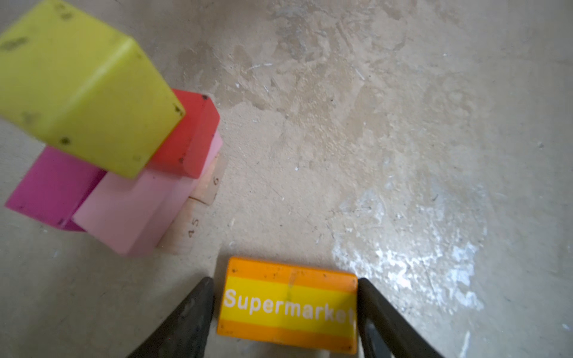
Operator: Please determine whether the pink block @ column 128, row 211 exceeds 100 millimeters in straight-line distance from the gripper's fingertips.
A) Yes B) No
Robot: B
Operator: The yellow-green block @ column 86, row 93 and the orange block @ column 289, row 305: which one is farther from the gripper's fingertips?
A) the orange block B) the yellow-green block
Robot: B
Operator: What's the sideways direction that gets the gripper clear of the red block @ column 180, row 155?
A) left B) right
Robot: B
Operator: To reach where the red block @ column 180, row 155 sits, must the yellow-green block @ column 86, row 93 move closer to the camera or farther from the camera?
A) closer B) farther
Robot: B
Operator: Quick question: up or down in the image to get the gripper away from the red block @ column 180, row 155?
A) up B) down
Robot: B
